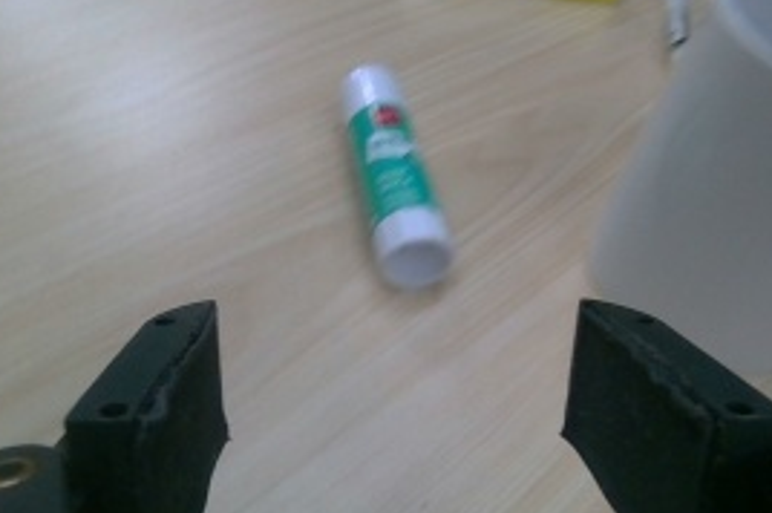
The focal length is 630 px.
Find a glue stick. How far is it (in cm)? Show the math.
Position in the image: (410, 237)
Opposite edges: (364, 184), (422, 169)
Size in the image = sqrt((422 - 364)^2 + (184 - 169)^2) = 60 px
Real size: about 2.1 cm
Depth = focal length * real size / size in the image = 630 * 2.1 / 60 = 22.1 cm
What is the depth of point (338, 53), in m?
0.305
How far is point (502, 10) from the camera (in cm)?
34.1
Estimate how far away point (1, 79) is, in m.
0.278
